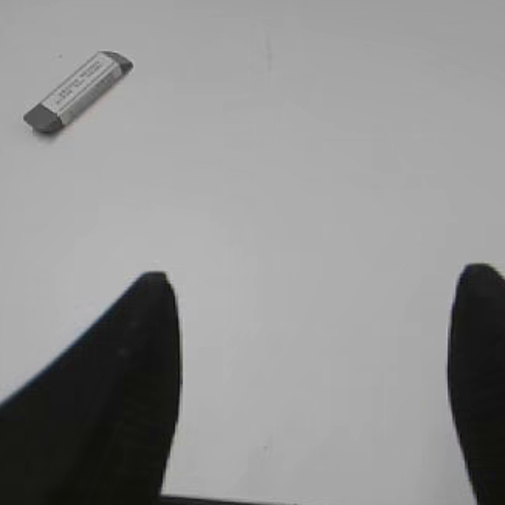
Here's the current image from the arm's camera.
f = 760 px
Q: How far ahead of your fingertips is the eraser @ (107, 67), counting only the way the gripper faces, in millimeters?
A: 303 mm in the pointing direction.
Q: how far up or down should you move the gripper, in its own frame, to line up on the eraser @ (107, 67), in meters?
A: Go 0.047 m down.
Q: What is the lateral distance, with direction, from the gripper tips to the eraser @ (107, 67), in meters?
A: Should be 0.109 m left.
